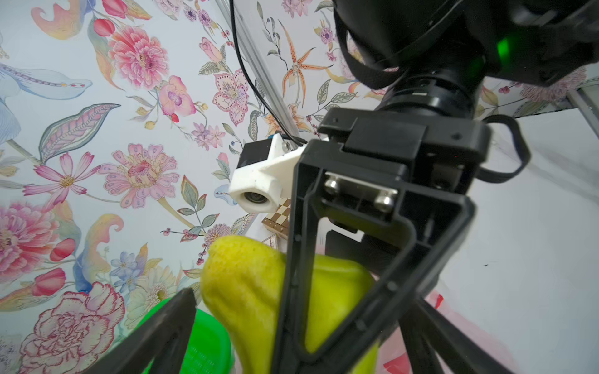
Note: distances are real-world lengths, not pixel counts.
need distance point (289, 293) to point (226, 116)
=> Approximately 26.1 inches.
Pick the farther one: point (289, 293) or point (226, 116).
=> Point (226, 116).
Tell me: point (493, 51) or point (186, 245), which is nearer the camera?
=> Point (493, 51).
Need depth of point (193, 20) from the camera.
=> Approximately 23.2 inches.
